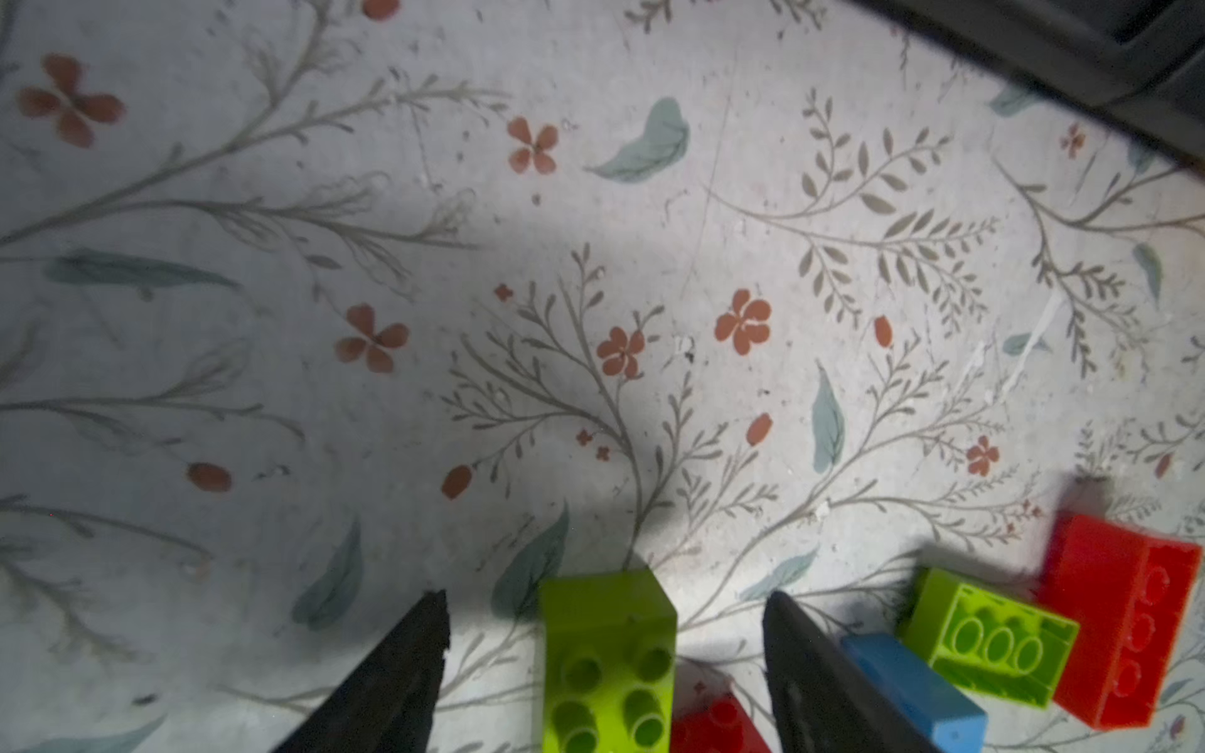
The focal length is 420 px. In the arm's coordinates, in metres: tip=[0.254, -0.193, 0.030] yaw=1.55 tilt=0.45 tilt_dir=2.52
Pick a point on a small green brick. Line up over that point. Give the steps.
Small green brick: pixel (606, 657)
Spot straight below the gripper: (599, 607)
Gap right in the image: about 0.001 m
Gap up in the image: about -0.009 m
Image right, in the arm's axes = (cos(yaw), sin(yaw)) = (cos(1.55), sin(1.55)) = (0.021, 1.000)
Image up, in the arm's axes = (-sin(yaw), cos(yaw)) = (-1.000, 0.021)
Move = gap right * image right + gap up * image up = 0.001 * (0.021, 1.000) + (-0.009) * (-1.000, 0.021) = (0.009, 0.001) m
Target = tip + move = (0.254, -0.193) + (0.009, 0.001) = (0.263, -0.192) m
Length of the move = sqrt(0.009^2 + 0.001^2) = 0.009 m
Lined up before the move (within 0.02 m)? 0.009 < 0.02, so yes
